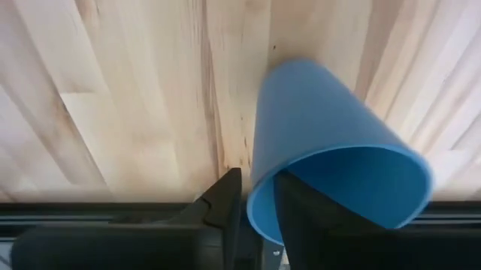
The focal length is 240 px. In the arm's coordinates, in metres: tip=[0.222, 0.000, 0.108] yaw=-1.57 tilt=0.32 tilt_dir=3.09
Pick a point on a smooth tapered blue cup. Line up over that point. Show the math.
Smooth tapered blue cup: pixel (330, 142)
Spot straight below the gripper: (261, 172)
Gap right in the picture ≈ 0.025 m
Gap up in the picture ≈ 0.022 m
Picture right, in the arm's axes = (cos(yaw), sin(yaw)) = (cos(-1.57), sin(-1.57)) = (0.001, -1.000)
Picture up, in the arm's axes = (-sin(yaw), cos(yaw)) = (1.000, 0.001)
Move = gap right * picture right + gap up * picture up = 0.025 * (0.001, -1.000) + 0.022 * (1.000, 0.001) = (0.022, -0.025) m
New position = tip + move = (0.222, 0.000) + (0.022, -0.025) = (0.244, -0.025) m
Length of the move = sqrt(0.022^2 + (-0.025)^2) = 0.033 m
Already lined up (within 0.02 m)? 0.033 >= 0.02, so no
